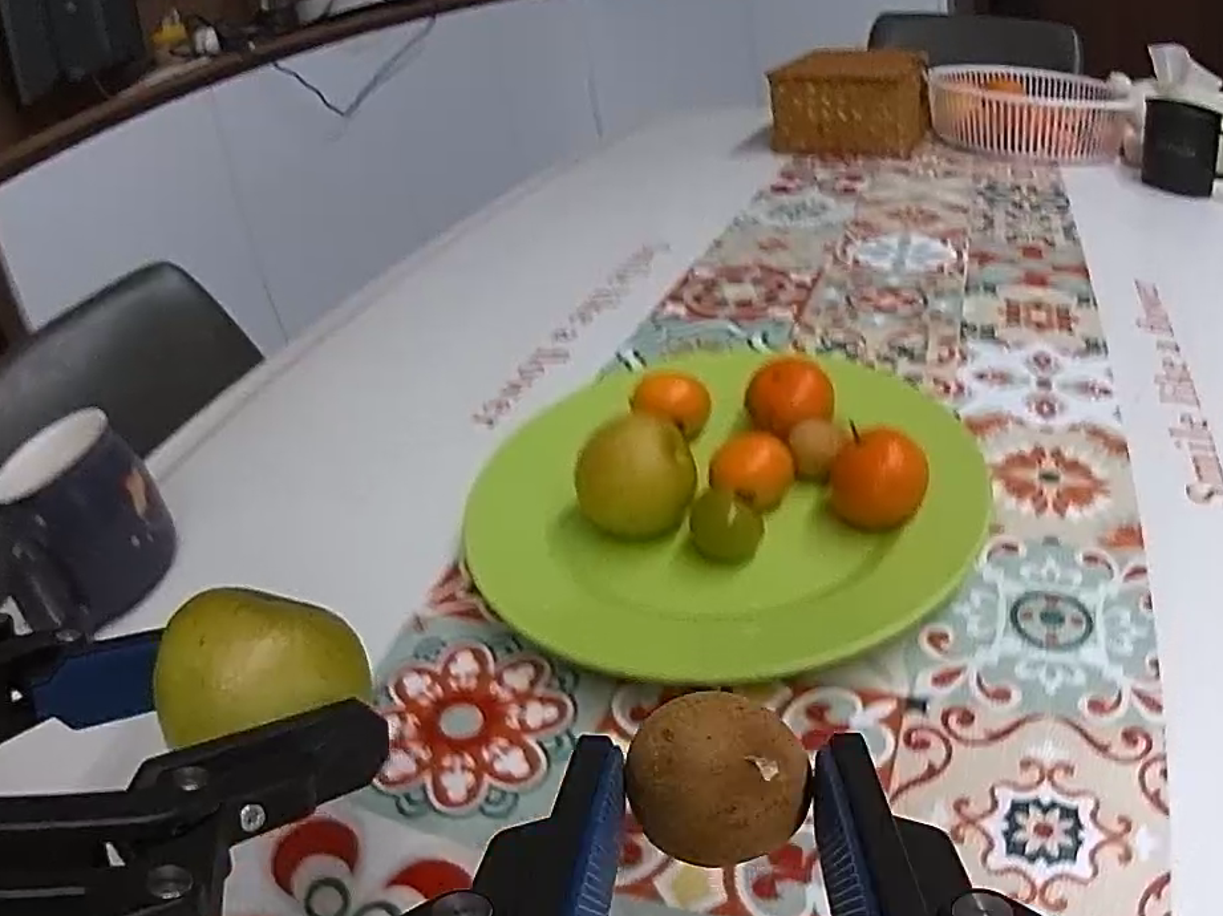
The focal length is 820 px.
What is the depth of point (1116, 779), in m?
0.23
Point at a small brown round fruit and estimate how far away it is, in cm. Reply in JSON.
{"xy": [717, 777], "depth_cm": 11.2}
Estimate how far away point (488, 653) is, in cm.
30.1
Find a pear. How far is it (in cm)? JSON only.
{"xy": [256, 668], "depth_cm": 13.5}
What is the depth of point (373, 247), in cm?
125.0
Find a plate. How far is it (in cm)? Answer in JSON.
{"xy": [894, 595], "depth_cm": 28.0}
